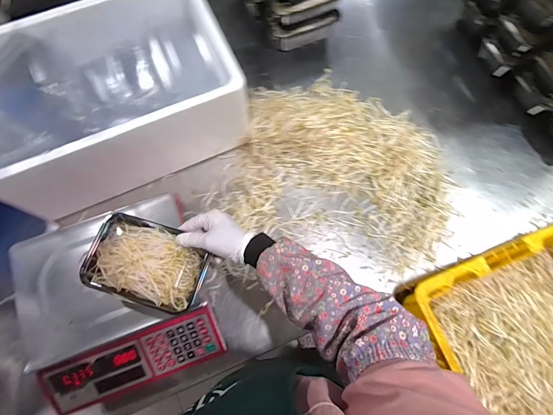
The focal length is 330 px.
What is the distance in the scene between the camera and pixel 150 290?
0.502 metres

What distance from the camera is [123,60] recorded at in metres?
0.653

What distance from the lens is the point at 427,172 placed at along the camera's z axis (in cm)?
73.5

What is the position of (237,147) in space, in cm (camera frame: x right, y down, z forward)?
(-9.0, -13.7, 75.9)

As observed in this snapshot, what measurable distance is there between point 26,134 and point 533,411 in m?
1.004

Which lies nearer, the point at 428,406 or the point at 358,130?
the point at 428,406

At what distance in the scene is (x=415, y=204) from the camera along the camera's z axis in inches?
28.18

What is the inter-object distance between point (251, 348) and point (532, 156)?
2.524 ft

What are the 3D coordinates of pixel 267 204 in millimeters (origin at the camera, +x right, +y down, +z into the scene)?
(-19, -6, 711)

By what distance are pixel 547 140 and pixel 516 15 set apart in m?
0.294

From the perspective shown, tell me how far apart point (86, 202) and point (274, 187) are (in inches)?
15.68

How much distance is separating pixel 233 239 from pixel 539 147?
792mm

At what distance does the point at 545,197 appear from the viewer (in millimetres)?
746

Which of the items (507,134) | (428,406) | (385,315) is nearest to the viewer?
(428,406)

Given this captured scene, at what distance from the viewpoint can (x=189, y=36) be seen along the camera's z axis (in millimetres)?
763

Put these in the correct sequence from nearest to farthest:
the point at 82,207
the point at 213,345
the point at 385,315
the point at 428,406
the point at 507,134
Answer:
1. the point at 428,406
2. the point at 385,315
3. the point at 213,345
4. the point at 82,207
5. the point at 507,134

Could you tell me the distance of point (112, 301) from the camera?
558mm

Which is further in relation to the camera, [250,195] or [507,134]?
[507,134]

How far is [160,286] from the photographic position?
1.630ft

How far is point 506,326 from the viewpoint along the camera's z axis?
0.666 metres

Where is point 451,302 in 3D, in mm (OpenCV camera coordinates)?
(352, 191, 665)

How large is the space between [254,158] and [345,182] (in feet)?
0.690

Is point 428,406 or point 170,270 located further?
point 170,270
